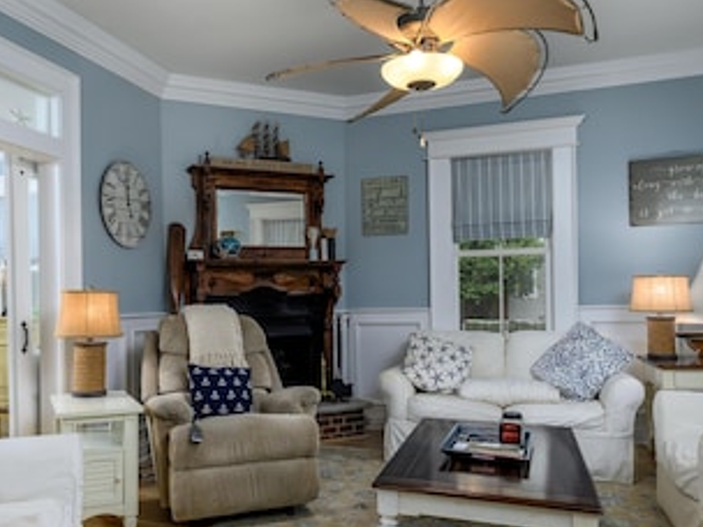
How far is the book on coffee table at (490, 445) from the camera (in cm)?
252.3
